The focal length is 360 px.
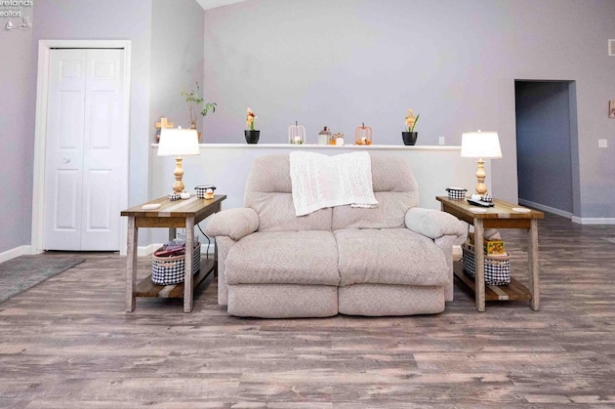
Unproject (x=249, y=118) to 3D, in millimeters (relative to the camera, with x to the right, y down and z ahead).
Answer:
(-574, -848, 3528)

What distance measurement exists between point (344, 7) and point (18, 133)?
4354 mm

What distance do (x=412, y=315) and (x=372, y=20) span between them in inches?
181

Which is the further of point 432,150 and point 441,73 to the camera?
point 441,73

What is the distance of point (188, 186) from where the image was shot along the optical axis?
11.7 feet

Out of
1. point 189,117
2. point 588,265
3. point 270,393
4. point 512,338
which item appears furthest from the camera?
point 189,117

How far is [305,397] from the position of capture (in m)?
1.33

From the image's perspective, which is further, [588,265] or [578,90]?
[578,90]

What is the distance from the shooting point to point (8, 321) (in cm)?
199

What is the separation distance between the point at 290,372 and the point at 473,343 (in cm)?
93

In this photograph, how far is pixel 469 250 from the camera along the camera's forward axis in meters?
2.55

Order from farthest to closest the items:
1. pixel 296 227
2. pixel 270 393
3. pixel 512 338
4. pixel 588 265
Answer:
pixel 588 265 → pixel 296 227 → pixel 512 338 → pixel 270 393

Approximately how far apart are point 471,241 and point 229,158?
2.30 m

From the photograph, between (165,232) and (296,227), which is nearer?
(296,227)

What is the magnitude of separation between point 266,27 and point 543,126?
494 centimetres

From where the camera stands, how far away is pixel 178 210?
7.02 ft

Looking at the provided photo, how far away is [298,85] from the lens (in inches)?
207

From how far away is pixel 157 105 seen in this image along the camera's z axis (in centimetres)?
373

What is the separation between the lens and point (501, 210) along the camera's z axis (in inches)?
86.2

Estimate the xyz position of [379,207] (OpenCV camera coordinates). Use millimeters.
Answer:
(523, 22, 2604)

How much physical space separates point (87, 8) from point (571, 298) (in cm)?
482

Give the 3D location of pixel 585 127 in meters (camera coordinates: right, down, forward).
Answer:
(4.06, -1.13, 5.23)

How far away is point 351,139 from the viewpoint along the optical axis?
5.25m
